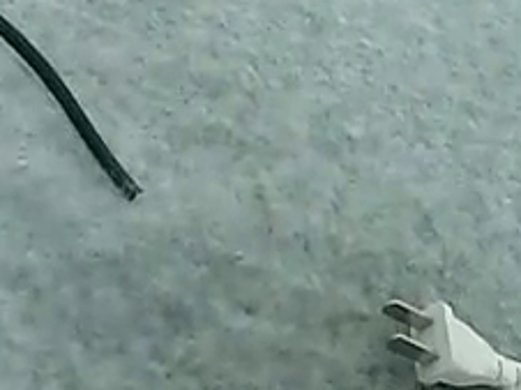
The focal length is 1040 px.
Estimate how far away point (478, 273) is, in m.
0.352
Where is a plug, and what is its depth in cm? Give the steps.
Pixel: (448, 354)
Opposite edges: (385, 305), (489, 386)
Size in pixels = √((489 − 385)² + (386 − 305)²) = 132 px
Actual size ≈ 3.8 cm
Distance = focal length × actual size ÷ size in pixels = 1040 × 3.8 ÷ 132 = 29.9 cm
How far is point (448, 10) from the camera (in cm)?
47.7
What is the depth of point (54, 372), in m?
0.235
